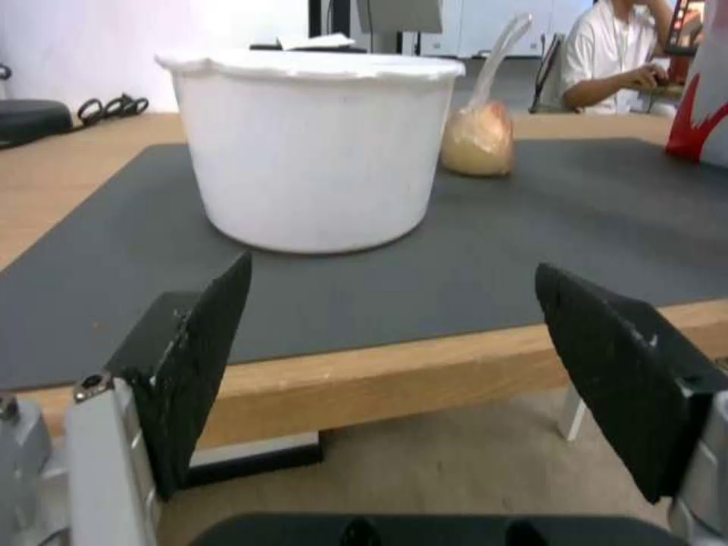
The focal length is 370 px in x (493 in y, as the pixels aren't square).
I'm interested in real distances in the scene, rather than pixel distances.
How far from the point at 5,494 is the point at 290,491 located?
1.048 metres

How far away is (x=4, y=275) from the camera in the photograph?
0.213 meters

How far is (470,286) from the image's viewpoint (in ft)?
0.765

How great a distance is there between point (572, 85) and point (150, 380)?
2.270 metres

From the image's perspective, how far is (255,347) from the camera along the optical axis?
18.3 centimetres

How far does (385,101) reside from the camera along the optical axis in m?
0.208

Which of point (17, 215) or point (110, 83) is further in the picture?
point (110, 83)

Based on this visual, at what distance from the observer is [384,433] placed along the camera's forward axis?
1.169 m

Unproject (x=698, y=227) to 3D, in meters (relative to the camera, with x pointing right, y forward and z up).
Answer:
(0.306, 0.331, 0.031)

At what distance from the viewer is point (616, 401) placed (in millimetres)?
88

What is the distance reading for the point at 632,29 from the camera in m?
1.933

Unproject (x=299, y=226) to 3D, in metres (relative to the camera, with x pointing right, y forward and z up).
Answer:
(-0.041, 0.236, 0.023)

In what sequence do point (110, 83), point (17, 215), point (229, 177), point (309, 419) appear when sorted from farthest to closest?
1. point (110, 83)
2. point (17, 215)
3. point (229, 177)
4. point (309, 419)

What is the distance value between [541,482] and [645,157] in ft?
2.558

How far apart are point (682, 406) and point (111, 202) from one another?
14.49 inches

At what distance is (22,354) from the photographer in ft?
0.543

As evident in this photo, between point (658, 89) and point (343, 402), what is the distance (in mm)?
1939

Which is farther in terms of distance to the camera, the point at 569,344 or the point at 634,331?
the point at 569,344

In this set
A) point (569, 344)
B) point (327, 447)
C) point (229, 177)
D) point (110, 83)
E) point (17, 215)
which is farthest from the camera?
point (327, 447)

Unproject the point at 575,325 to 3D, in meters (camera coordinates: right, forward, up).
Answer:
(0.060, 0.103, -0.011)

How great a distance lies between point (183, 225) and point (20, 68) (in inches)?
24.19

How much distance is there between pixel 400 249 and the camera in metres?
0.266

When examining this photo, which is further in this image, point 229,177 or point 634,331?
point 229,177
